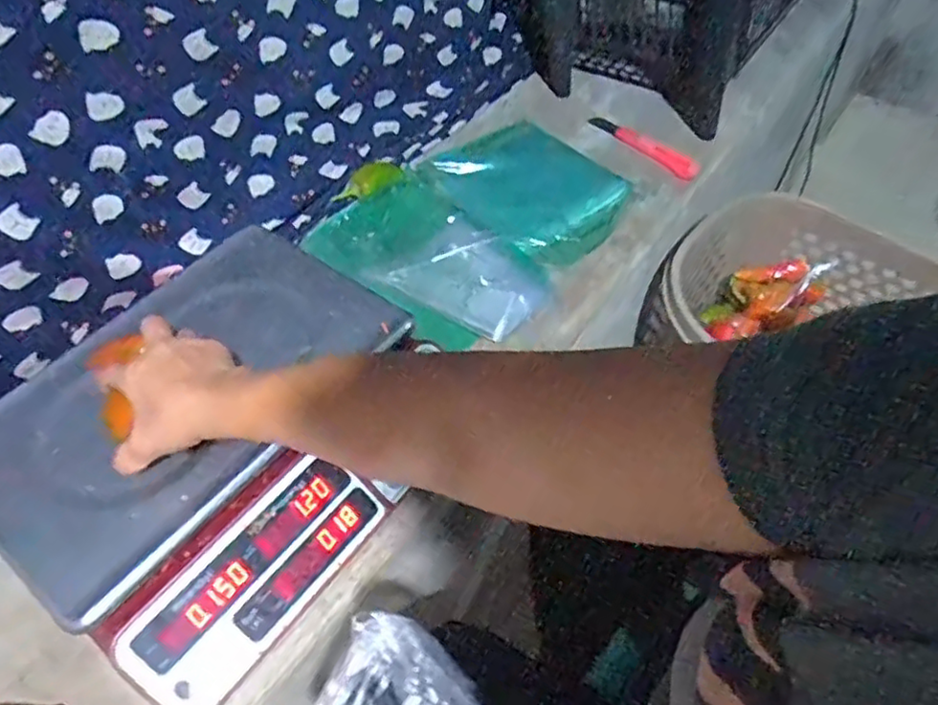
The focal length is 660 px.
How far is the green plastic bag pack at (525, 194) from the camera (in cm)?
86.6
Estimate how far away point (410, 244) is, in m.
0.765
